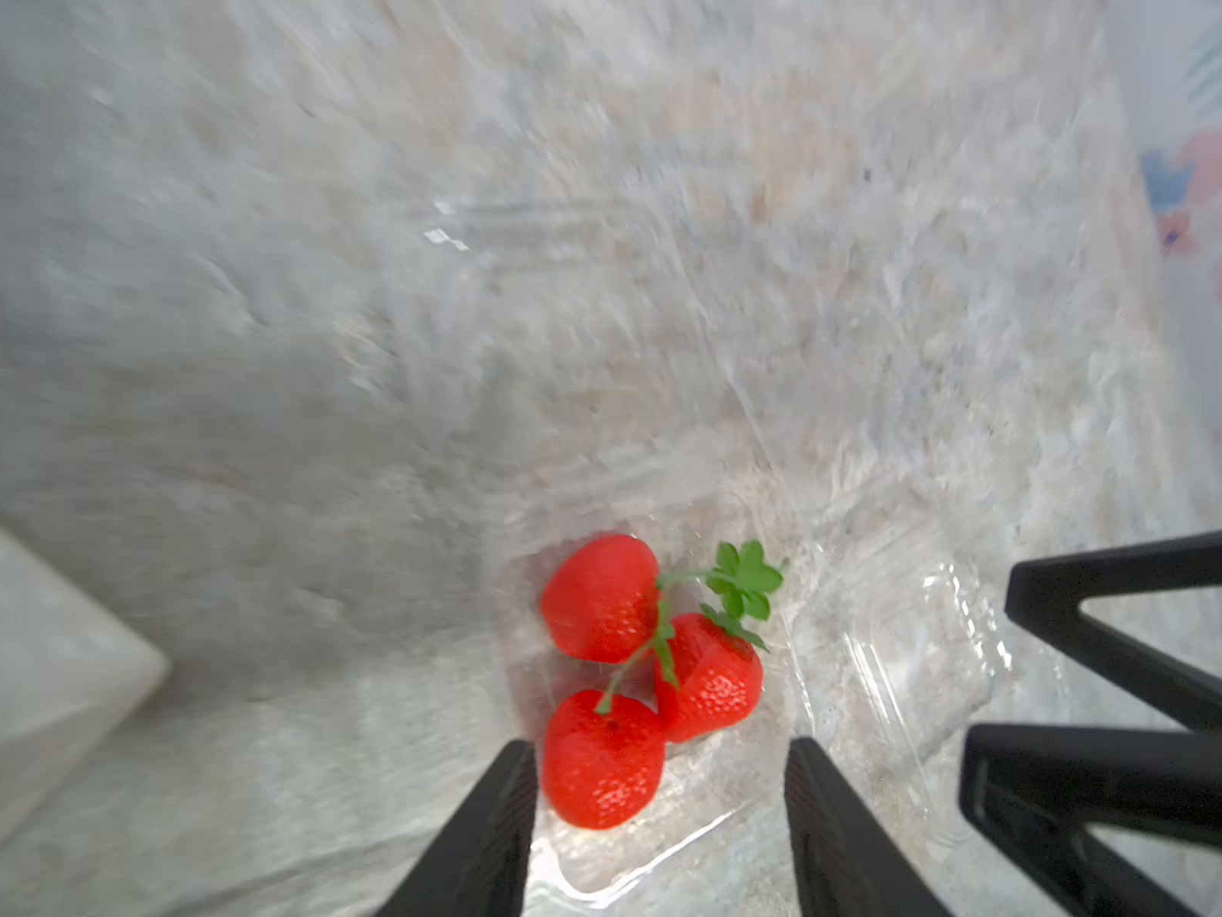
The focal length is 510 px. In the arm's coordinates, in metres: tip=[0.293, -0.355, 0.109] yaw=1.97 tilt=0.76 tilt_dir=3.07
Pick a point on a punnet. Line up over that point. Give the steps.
Punnet: pixel (599, 878)
Spot straight below the gripper: (558, 670)
Gap right in the image ≈ 0.017 m
Gap up in the image ≈ -0.066 m
Image right, in the arm's axes = (cos(yaw), sin(yaw)) = (cos(1.97), sin(1.97)) = (-0.389, 0.921)
Image up, in the arm's axes = (-sin(yaw), cos(yaw)) = (-0.921, -0.389)
Move = gap right × image right + gap up × image up = 0.017 × (-0.389, 0.921) + (-0.066) × (-0.921, -0.389) = (0.054, 0.041) m
Goal = tip + move = (0.293, -0.355) + (0.054, 0.041) = (0.347, -0.314) m
Length of the move = √(0.054² + 0.041²) = 0.068 m
Lined up before the move (within 0.02 m)? 0.068 ≥ 0.02, so no
